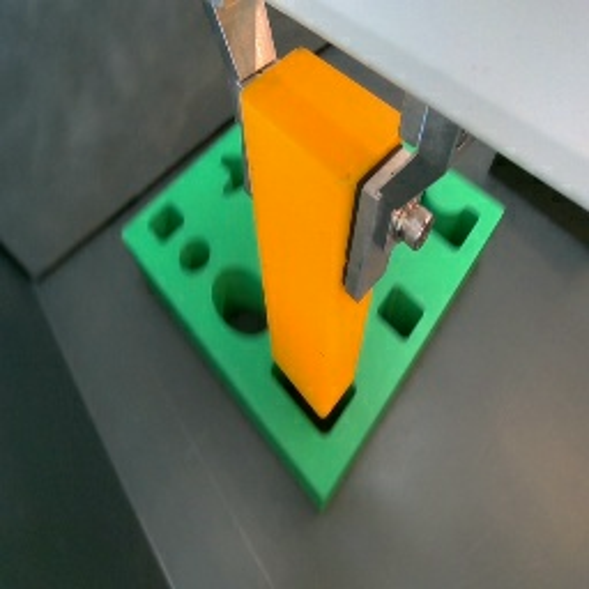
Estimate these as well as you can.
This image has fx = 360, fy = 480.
What is the depth value of pixel (19, 516) in m? Answer in a sentence.
The distance between the camera and pixel (19, 516) comes out to 0.188 m.
What is the depth value of pixel (176, 429) in m? Answer in a sentence.
The distance between the camera and pixel (176, 429) comes out to 0.287 m.
What is the depth value of pixel (268, 424) in m? Answer in a sentence.
The distance between the camera and pixel (268, 424) comes out to 0.233 m.
